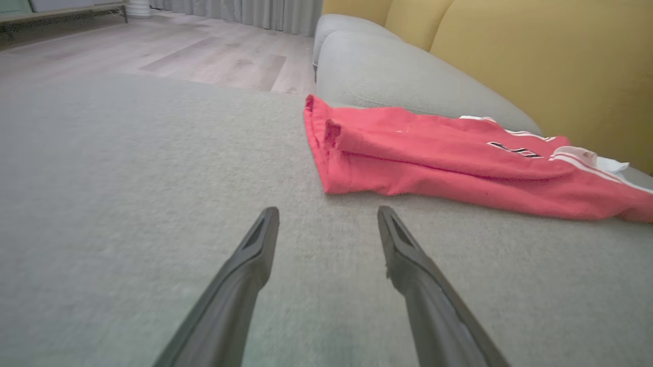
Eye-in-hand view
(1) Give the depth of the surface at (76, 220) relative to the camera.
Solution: 13.7cm
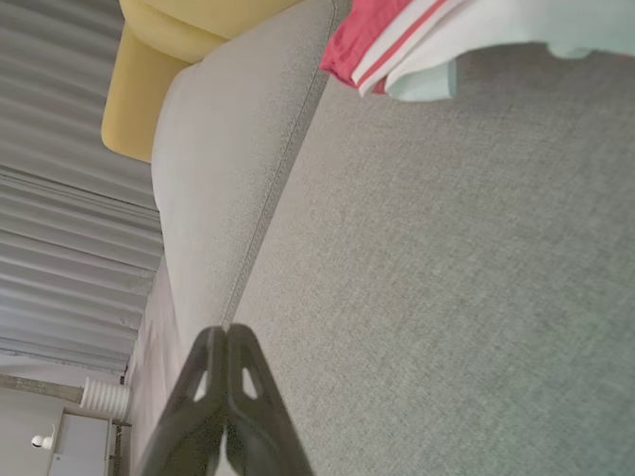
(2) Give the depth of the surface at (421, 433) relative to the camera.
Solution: 16.8cm
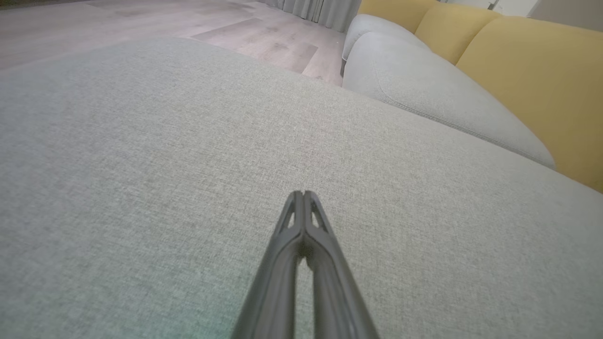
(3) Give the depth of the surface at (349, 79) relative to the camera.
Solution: 98.0cm
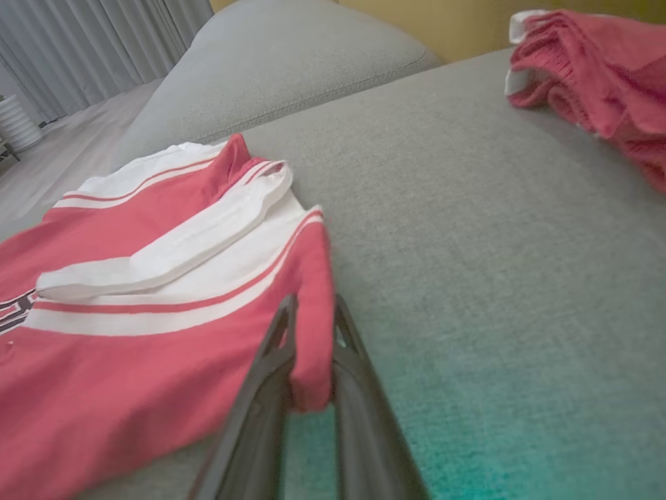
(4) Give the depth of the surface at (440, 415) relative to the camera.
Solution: 10.2cm
